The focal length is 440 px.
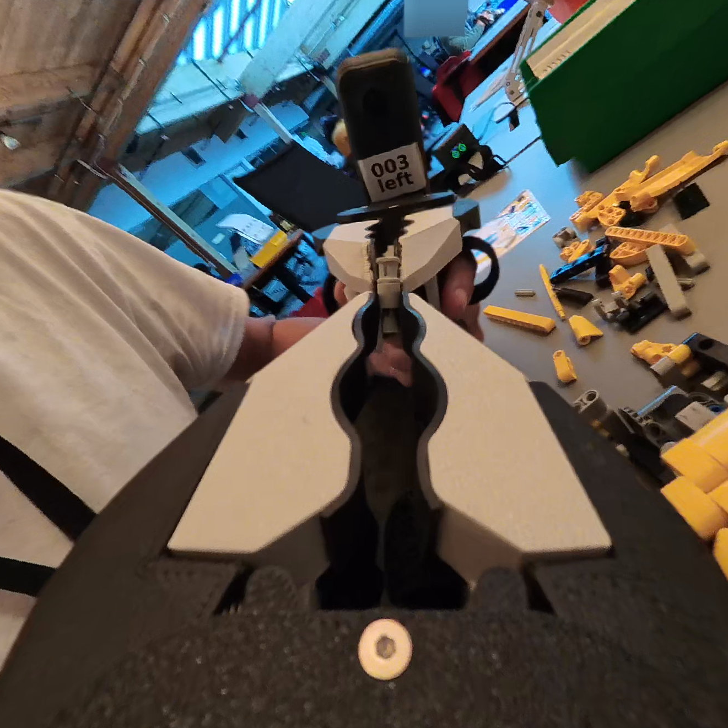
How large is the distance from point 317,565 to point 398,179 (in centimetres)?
25.8

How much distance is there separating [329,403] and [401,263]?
0.278 ft

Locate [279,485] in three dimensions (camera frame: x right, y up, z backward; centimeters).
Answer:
(-1.3, -2.0, -7.5)

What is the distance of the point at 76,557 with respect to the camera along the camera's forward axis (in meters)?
0.067

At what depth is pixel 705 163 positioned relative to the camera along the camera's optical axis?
281 millimetres

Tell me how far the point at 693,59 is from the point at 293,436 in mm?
458

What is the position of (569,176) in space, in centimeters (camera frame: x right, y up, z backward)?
(22.0, 20.1, -44.7)

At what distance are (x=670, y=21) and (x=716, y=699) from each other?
1.488 feet

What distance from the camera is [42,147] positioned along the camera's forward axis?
5.016 meters

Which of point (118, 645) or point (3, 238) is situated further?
point (3, 238)

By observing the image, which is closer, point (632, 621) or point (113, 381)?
point (632, 621)

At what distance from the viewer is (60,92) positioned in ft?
14.324

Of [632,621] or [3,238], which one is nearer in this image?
[632,621]

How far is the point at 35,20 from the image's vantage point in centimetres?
378.4

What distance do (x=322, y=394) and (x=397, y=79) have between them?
22.4cm

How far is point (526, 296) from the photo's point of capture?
1.155 ft

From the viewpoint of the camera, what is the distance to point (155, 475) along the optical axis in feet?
0.258

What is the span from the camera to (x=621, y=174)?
1.206ft

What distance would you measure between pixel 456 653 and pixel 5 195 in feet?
1.456

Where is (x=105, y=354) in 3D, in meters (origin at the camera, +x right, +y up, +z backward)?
(-0.191, 0.009, -0.347)

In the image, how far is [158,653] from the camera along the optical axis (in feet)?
0.173
